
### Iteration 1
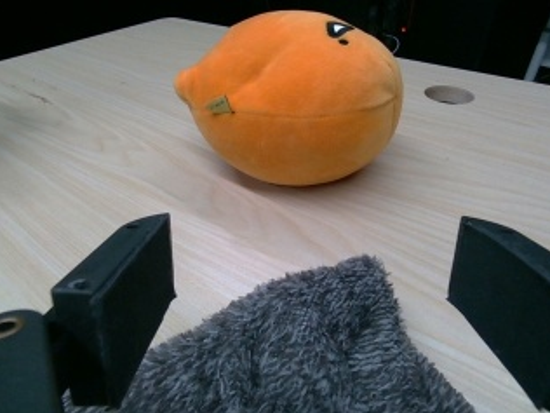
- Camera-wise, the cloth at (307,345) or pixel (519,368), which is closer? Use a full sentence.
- Of the two, the cloth at (307,345) and pixel (519,368), the one nearest the camera is pixel (519,368).

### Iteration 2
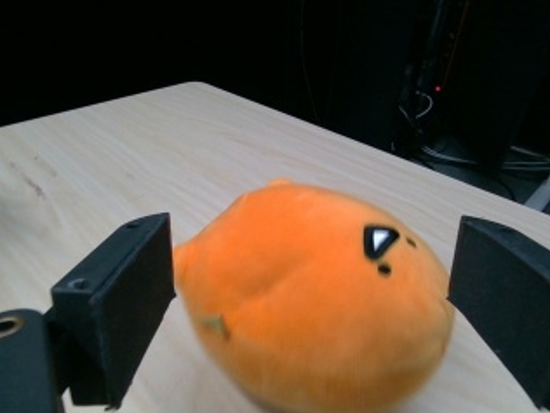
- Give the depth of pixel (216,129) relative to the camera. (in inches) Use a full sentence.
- The range from the camera to pixel (216,129) is 20.1 in.
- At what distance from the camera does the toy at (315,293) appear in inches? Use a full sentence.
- The distance between the lens and the toy at (315,293) is 6.4 in.
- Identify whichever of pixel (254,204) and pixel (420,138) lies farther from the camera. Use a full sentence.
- Between pixel (420,138) and pixel (254,204), the one that lies farther from the camera is pixel (420,138).
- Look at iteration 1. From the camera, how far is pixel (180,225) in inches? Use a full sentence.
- Relative to the camera, pixel (180,225) sits at a depth of 9.6 in.
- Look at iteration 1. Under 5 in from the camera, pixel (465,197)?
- No.
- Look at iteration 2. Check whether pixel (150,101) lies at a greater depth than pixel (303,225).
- Yes.
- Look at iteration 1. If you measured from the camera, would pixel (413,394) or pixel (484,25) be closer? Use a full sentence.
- Between pixel (413,394) and pixel (484,25), the one closer to the camera is pixel (413,394).
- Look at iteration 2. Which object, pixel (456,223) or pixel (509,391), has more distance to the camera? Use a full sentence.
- Of pixel (456,223) and pixel (509,391), the camera is farther from pixel (456,223).
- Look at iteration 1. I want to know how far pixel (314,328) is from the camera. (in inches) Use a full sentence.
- Measured from the camera, pixel (314,328) is 6.0 in away.
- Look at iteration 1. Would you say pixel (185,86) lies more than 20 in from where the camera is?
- No.
